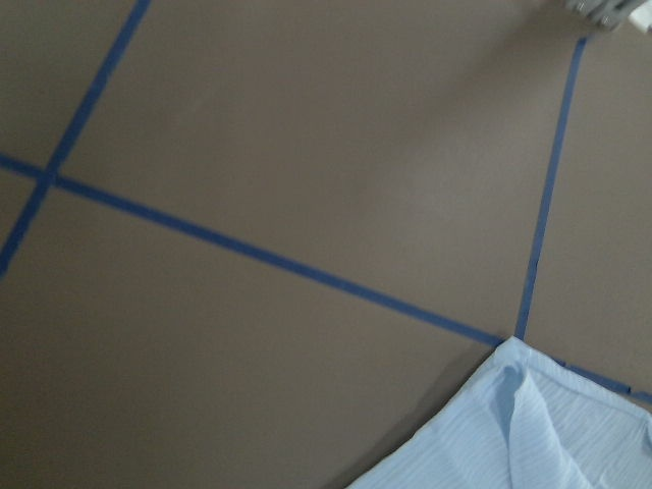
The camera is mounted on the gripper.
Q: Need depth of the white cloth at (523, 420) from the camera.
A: around 398 millimetres
